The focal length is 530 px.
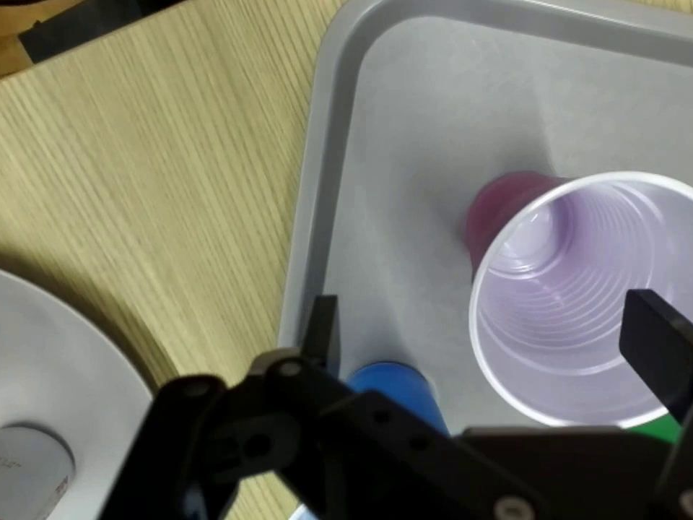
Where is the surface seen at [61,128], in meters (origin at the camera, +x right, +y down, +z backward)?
(-0.147, -0.069, -0.286)

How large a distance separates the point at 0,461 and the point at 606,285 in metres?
0.332

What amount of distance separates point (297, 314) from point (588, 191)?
0.169 m

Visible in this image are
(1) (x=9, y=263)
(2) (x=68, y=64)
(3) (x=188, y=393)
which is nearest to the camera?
(3) (x=188, y=393)

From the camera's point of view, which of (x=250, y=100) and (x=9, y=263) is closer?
(x=250, y=100)

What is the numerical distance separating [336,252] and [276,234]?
3.4cm

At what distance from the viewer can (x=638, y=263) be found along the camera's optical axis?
0.222 meters

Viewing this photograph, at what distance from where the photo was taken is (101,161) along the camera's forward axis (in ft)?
0.952

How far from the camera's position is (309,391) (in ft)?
0.355

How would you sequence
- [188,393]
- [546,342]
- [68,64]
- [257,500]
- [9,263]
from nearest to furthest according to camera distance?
[188,393] < [546,342] < [68,64] < [9,263] < [257,500]

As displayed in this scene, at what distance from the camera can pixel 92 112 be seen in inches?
11.14

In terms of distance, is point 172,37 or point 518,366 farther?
point 172,37

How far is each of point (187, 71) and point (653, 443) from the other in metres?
0.261

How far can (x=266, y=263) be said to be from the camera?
0.303 m

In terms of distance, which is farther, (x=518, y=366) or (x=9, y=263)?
(x=9, y=263)

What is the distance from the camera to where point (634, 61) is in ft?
0.843

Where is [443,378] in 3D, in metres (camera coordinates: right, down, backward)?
(0.059, 0.071, -0.316)

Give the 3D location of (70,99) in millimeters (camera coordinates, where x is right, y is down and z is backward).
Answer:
(-141, -82, -281)

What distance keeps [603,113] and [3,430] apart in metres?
0.386

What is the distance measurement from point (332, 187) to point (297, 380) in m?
0.179

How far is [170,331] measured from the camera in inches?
12.53

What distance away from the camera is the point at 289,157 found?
0.285 metres

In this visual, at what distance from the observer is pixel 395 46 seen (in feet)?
0.859
